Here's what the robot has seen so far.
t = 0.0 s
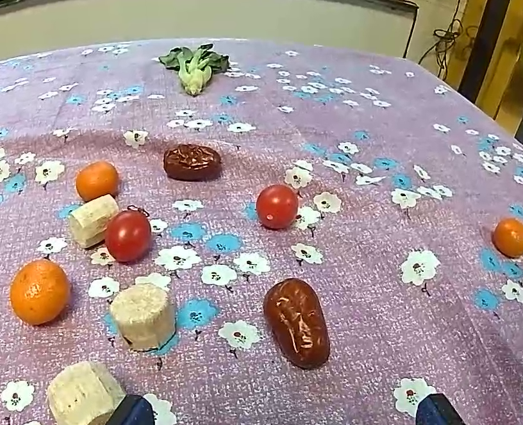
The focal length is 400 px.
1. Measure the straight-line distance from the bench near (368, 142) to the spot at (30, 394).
~374 mm
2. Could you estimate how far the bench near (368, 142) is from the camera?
~406 mm
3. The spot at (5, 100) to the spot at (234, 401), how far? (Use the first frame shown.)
~525 mm
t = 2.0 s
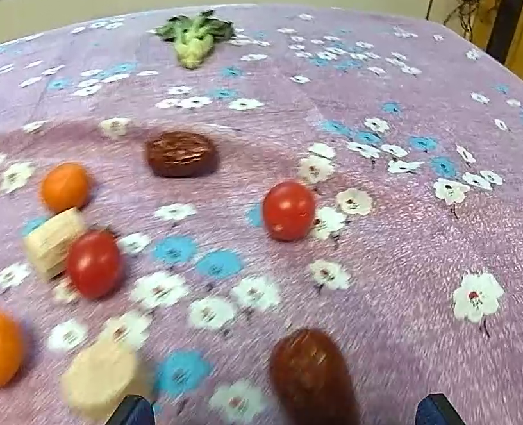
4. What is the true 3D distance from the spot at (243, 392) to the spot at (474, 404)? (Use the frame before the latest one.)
~122 mm
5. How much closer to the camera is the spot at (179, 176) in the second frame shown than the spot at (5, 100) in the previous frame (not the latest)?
214 mm
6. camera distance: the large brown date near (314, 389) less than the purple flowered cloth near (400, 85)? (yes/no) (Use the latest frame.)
yes
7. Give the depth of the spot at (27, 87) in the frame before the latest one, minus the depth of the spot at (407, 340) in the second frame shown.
335 mm
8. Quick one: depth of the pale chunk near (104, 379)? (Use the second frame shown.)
~125 mm
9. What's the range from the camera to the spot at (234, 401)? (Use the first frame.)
~169 mm
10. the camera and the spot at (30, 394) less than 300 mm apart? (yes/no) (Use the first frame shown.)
yes
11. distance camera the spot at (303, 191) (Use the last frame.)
~204 mm
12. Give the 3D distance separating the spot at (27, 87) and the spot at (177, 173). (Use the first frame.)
~384 mm
